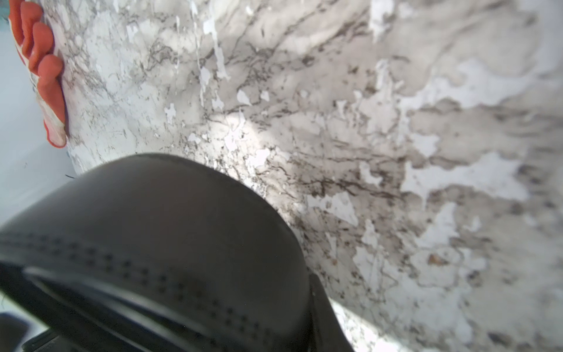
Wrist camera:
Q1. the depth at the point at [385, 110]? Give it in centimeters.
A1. roughly 6.2 centimeters

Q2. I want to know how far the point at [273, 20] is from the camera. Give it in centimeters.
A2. roughly 7.5 centimeters

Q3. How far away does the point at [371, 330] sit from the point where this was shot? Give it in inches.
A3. roughly 3.4 inches

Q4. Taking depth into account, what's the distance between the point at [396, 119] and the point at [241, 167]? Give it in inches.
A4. roughly 3.0 inches

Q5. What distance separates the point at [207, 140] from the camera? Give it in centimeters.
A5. roughly 12.0 centimeters

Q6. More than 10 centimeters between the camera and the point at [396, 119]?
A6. no

